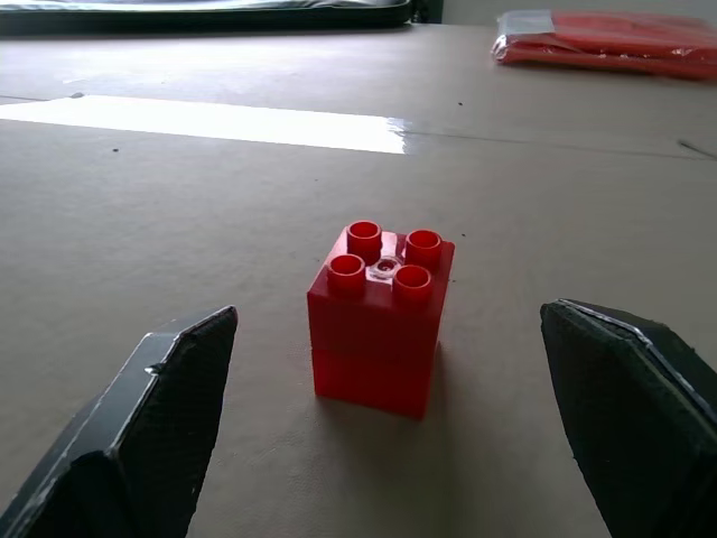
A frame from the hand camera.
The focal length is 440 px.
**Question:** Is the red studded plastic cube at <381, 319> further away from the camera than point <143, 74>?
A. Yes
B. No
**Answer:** B. No

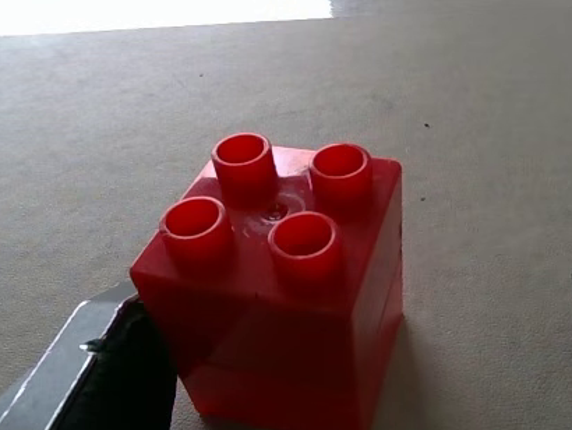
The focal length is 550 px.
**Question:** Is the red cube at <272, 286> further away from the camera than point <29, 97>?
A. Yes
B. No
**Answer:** B. No

